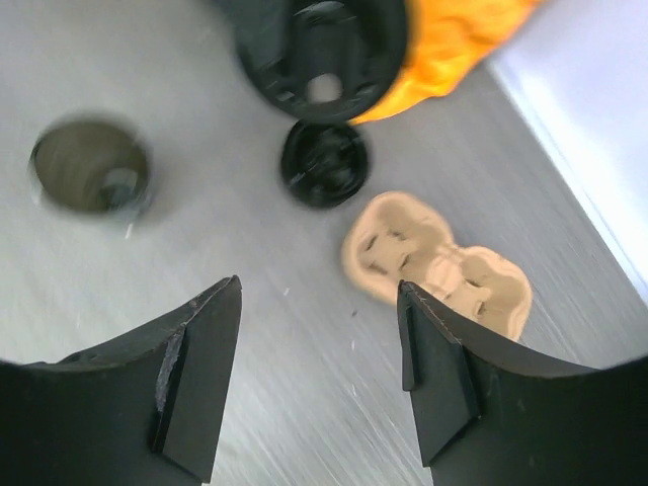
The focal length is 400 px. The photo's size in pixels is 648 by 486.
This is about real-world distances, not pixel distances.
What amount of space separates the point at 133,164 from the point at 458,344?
366mm

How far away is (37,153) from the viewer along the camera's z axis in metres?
0.308

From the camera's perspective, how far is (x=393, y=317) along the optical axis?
458 millimetres

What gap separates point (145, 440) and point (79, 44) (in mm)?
483

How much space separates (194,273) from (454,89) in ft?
1.336

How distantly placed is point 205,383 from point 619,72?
0.572 metres

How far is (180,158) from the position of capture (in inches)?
16.75

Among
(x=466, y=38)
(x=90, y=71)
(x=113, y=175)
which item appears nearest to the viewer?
(x=113, y=175)

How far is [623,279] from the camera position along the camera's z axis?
1.821ft

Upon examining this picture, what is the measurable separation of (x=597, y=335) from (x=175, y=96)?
2.004 ft

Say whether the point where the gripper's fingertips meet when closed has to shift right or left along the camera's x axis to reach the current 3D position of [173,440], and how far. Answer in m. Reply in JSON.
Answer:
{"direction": "left", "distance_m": 0.030}

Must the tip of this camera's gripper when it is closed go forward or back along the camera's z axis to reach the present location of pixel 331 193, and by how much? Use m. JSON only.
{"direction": "forward", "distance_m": 0.238}

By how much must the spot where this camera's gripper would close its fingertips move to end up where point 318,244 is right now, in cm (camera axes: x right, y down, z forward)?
(-0.5, -1.6, 30.0)

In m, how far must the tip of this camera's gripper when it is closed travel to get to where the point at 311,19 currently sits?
0.117

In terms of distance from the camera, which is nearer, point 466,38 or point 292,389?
point 292,389

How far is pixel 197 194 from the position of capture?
42.4cm

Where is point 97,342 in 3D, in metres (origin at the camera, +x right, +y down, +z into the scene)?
(-0.220, 0.097, 0.379)

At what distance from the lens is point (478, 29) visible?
17.55 inches

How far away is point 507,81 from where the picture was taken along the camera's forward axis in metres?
0.556

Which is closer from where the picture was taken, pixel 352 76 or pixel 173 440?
pixel 173 440

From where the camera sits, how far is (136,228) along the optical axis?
40.4cm

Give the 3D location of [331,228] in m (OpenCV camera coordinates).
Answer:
(0.007, -0.016, 0.456)

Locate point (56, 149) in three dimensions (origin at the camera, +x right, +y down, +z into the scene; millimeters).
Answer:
(-222, -77, 323)

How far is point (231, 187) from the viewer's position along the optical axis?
1.425ft

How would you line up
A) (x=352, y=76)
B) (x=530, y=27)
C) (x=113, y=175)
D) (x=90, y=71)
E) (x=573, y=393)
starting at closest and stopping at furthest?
(x=573, y=393)
(x=352, y=76)
(x=113, y=175)
(x=90, y=71)
(x=530, y=27)

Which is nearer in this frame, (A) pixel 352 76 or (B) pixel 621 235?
(A) pixel 352 76

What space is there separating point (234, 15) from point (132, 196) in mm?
254
